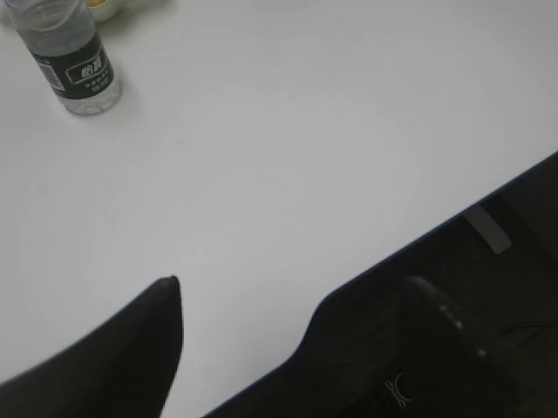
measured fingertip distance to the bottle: 13.0 inches
